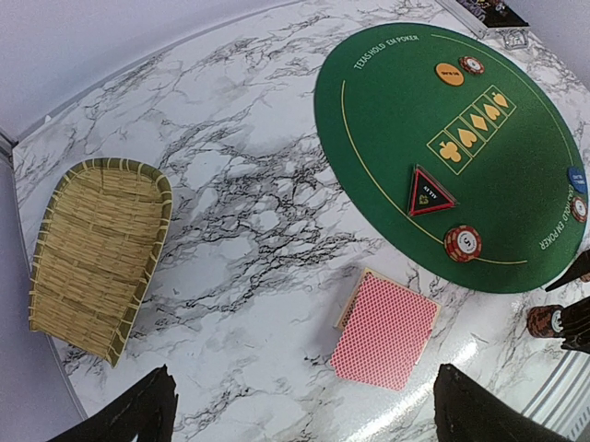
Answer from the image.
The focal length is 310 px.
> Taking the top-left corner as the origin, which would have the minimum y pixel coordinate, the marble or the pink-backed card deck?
The marble
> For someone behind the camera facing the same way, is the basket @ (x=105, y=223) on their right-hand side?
No
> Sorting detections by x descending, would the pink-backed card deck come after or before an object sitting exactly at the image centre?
Before
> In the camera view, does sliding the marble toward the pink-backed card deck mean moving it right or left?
Right
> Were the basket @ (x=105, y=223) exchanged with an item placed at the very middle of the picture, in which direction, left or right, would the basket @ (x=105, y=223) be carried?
Right
